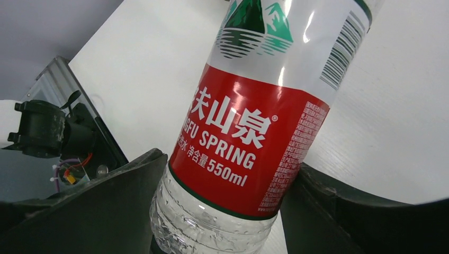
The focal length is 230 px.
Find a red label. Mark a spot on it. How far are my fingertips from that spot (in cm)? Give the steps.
Where the fingertips would meet: at (218, 154), depth ≈ 14.9 cm
Red label: at (253, 121), depth ≈ 8.3 cm
Ahead = object depth − fingertip depth = 8.3 − 14.9 = -6.6 cm
Right of the fingertips ≈ 1.4 cm
Down from the fingertips ≈ -2.0 cm
Total distance = √(ahead² + right² + down²) = √((-6.6)² + 1.4² + (-2.0)²) = 7.0 cm
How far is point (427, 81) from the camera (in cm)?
29.7
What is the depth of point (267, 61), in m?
0.080
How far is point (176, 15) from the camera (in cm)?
48.8
